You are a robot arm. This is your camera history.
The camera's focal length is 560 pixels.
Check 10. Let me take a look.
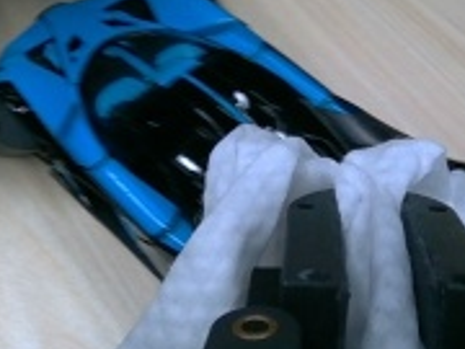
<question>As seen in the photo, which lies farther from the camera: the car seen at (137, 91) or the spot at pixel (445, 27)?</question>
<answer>The spot at pixel (445, 27) is the farther one.</answer>
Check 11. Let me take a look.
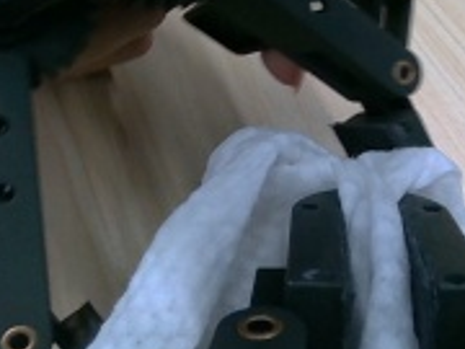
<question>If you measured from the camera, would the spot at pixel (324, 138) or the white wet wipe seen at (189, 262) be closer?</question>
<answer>It's the white wet wipe seen at (189, 262).</answer>
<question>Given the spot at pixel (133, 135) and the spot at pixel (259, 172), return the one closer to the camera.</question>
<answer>The spot at pixel (259, 172), I think.</answer>
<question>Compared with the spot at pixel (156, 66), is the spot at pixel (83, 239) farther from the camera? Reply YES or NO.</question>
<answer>NO</answer>
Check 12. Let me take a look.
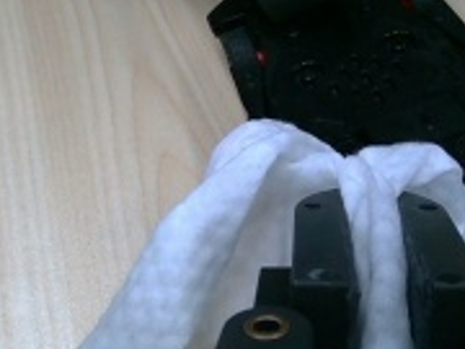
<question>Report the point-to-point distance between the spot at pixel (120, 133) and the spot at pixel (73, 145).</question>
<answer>They're about 1.4 cm apart.</answer>
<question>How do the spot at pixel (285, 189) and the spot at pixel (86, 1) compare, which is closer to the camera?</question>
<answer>I'd say the spot at pixel (285, 189).</answer>
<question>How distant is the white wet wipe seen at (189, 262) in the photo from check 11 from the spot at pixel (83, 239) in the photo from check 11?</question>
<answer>8.8 cm</answer>
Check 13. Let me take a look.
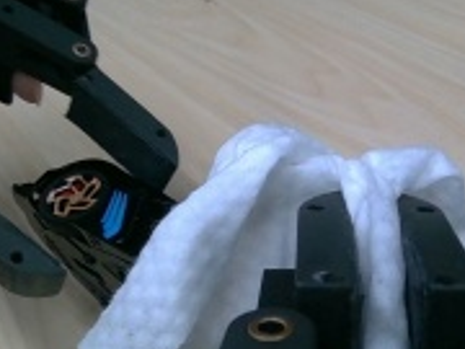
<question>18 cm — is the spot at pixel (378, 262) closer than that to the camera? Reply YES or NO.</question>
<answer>YES</answer>
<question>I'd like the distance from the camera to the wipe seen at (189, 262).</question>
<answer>It's 7.6 cm away.</answer>
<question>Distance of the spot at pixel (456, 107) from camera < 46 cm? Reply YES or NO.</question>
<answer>YES</answer>
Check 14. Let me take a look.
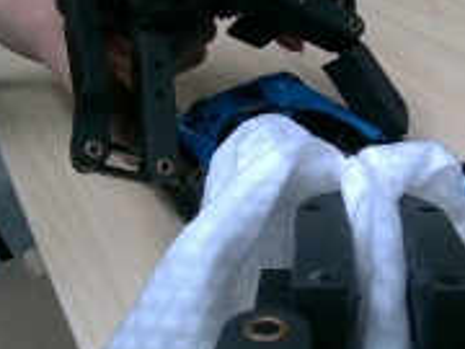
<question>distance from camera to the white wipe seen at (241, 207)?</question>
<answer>Close to 9.6 cm.</answer>
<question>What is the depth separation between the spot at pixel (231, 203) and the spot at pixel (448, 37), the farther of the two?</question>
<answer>Estimated 19.2 cm.</answer>
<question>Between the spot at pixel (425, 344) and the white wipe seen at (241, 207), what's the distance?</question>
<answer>About 3.8 cm.</answer>
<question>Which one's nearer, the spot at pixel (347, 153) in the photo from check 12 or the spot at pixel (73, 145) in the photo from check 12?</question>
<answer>the spot at pixel (347, 153) in the photo from check 12</answer>
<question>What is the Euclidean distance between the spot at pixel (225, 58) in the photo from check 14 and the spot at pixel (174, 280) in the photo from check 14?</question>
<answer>My estimate is 24.0 cm.</answer>
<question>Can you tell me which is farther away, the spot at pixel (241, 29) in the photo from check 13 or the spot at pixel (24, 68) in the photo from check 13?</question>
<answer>Farther: the spot at pixel (241, 29) in the photo from check 13</answer>
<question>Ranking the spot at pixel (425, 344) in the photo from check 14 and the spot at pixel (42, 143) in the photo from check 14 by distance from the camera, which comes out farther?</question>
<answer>I think the spot at pixel (42, 143) in the photo from check 14.</answer>
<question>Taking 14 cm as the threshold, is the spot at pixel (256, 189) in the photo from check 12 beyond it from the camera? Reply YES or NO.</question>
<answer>NO</answer>
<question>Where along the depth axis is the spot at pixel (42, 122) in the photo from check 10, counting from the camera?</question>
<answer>Around 14.9 cm.</answer>
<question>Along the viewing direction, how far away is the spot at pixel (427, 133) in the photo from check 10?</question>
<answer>It's about 16.9 cm away.</answer>
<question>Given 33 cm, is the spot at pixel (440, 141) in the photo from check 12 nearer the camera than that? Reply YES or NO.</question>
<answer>YES</answer>
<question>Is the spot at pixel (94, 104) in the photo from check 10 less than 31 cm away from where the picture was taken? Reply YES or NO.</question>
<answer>YES</answer>
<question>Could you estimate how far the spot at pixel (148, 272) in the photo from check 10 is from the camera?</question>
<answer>Looks like 14.8 cm.</answer>
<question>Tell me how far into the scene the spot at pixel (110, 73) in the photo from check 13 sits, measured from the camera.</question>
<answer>Approximately 36.1 cm.</answer>
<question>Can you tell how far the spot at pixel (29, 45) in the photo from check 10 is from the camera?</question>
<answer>About 16.6 cm.</answer>
